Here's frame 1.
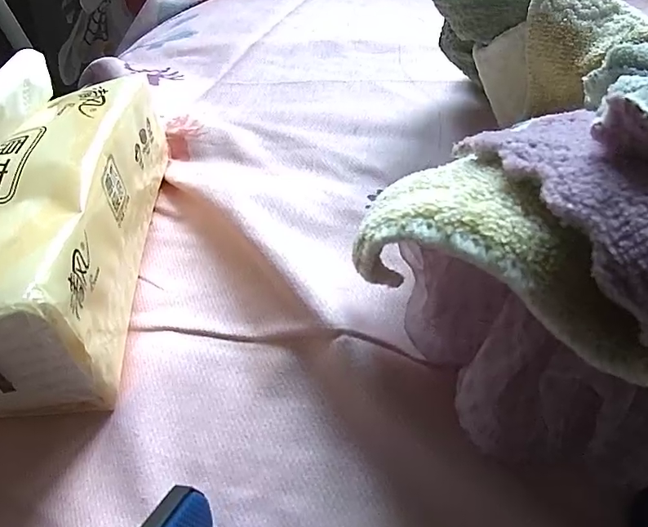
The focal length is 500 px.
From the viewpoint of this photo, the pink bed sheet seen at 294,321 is 14.2 cm away.
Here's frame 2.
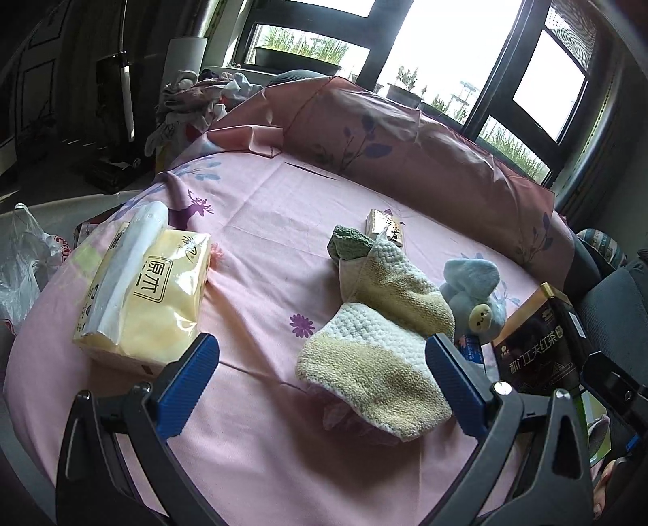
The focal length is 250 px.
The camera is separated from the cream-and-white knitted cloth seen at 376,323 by 20.3 cm.
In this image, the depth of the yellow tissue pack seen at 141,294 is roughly 13.0 cm.
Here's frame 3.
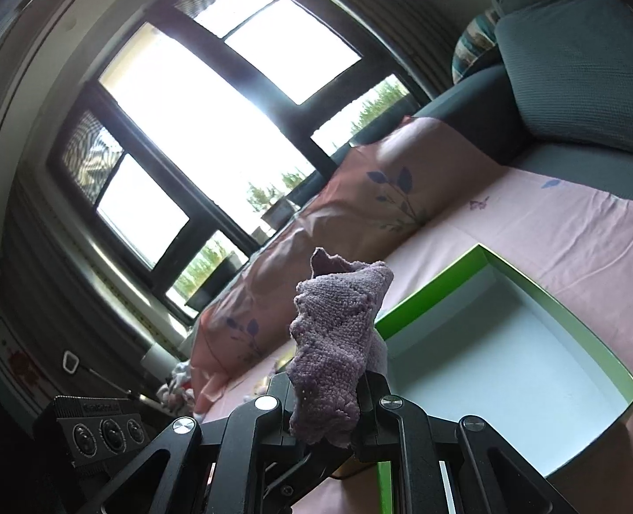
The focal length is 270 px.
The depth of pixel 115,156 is 119.1 cm.
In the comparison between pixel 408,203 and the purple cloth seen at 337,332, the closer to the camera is the purple cloth seen at 337,332.
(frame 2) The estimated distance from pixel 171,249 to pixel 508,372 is 39.9 cm.
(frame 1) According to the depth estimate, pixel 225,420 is 12.6 cm from the camera.
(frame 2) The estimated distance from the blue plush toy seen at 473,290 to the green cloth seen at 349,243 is 14.4 cm.
